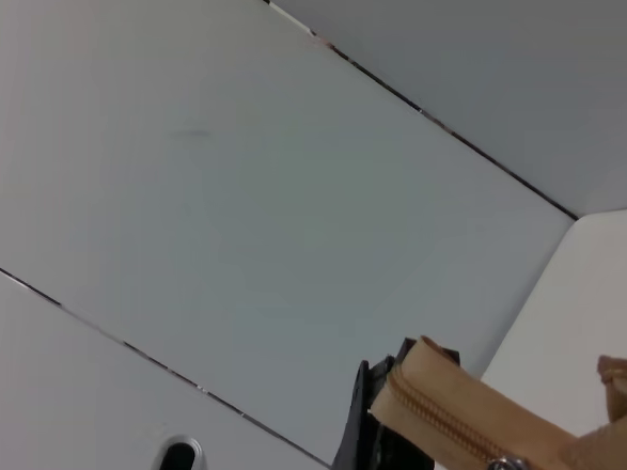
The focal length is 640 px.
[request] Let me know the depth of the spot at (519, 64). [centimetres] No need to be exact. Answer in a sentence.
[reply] It's about 59cm away.
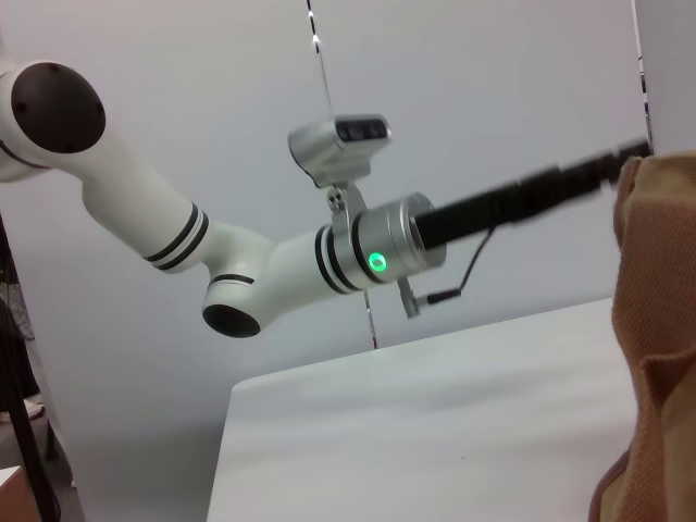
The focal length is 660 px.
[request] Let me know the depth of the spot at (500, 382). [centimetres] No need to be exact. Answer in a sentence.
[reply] It's about 65cm away.
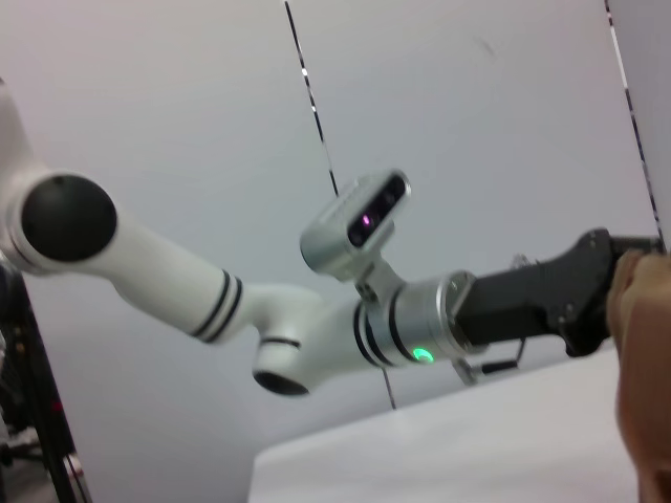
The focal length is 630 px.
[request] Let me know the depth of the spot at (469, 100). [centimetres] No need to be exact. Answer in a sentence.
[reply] It's about 84cm away.
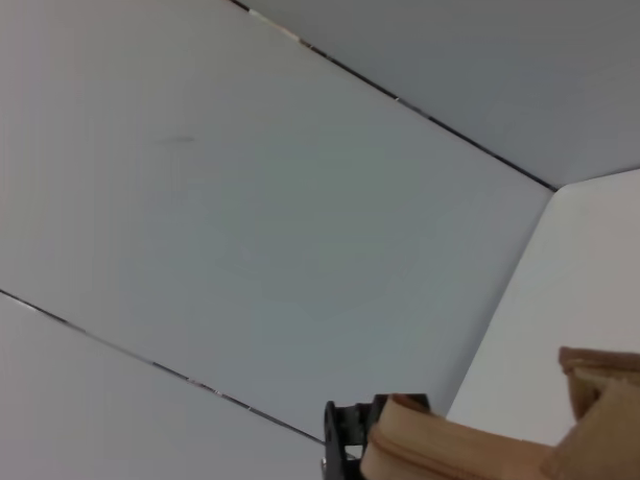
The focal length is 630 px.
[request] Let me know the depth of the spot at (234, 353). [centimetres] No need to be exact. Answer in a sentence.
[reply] It's about 73cm away.
